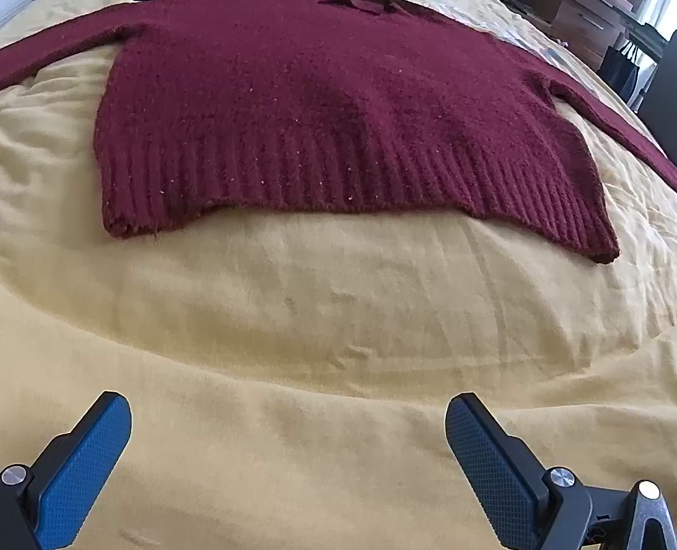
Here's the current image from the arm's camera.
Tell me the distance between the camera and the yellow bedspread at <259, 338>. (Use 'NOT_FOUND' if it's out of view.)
17.8cm.
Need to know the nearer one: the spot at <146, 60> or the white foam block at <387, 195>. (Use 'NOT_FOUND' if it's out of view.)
NOT_FOUND
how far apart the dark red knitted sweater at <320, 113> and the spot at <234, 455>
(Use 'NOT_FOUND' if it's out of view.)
22.8cm.
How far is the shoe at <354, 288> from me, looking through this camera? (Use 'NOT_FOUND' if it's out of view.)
NOT_FOUND
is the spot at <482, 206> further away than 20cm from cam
Yes.
